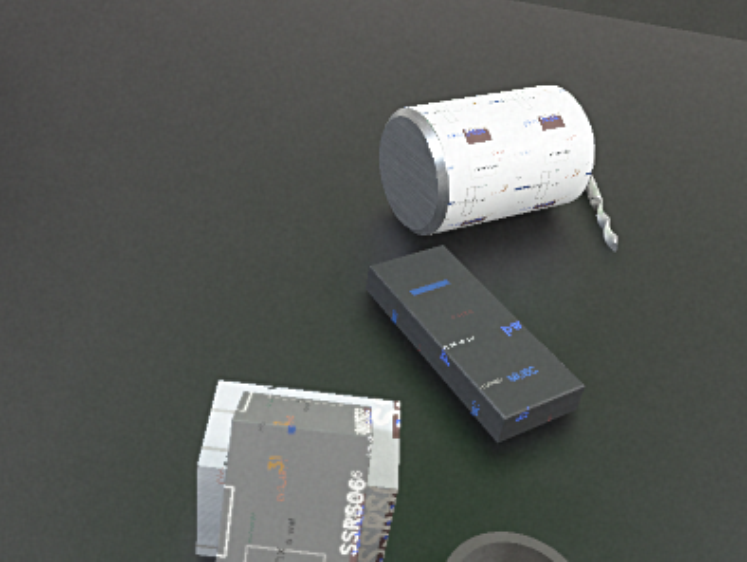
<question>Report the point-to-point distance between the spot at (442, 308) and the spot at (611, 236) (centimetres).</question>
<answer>15</answer>
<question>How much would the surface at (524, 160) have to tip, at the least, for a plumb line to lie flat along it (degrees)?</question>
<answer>29</answer>
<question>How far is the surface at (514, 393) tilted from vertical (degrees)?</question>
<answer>90</answer>
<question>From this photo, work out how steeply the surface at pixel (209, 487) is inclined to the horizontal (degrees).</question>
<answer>90</answer>
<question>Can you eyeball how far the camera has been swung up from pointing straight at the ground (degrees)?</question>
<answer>51</answer>
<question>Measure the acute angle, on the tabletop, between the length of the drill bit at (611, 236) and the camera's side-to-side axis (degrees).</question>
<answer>88</answer>
